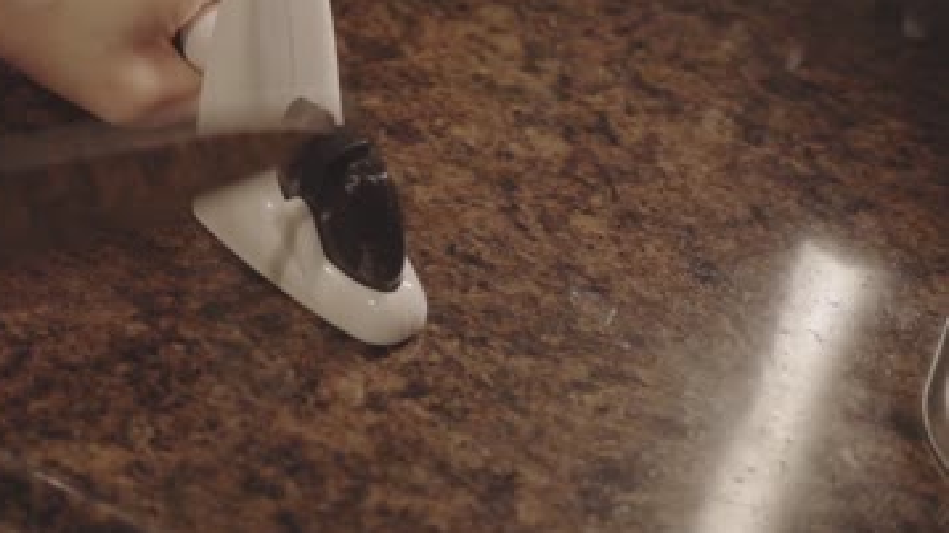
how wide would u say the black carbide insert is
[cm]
2.7 cm

